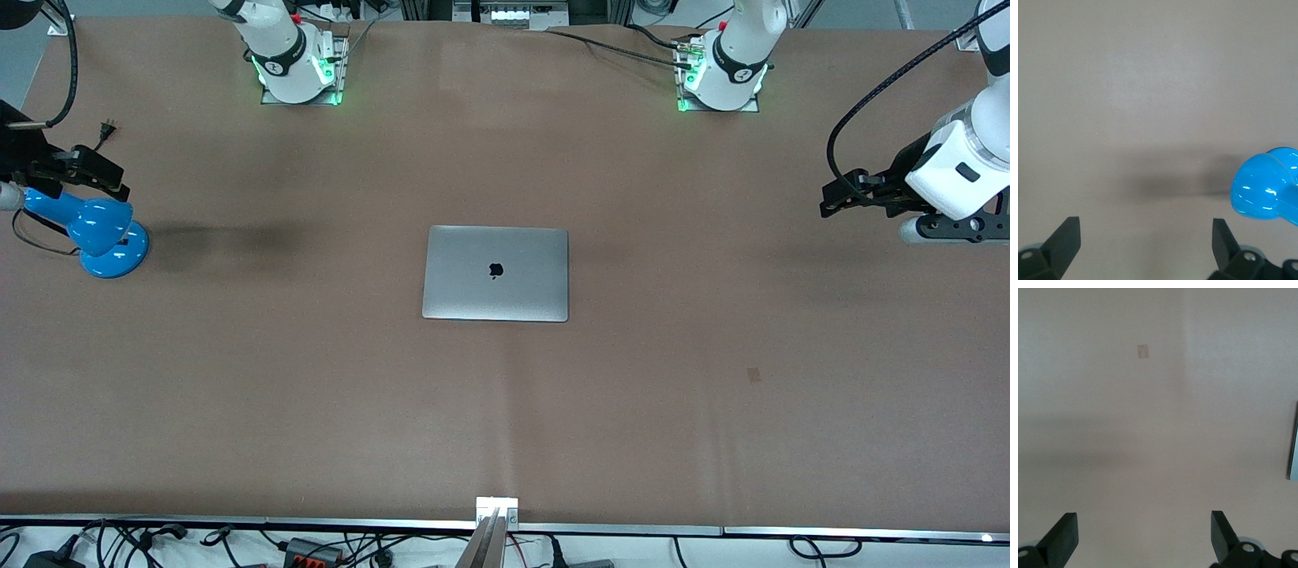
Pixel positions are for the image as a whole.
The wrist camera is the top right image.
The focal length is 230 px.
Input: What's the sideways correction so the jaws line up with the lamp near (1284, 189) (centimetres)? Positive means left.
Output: -19.0
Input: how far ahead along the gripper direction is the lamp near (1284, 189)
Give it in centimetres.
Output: 16.0
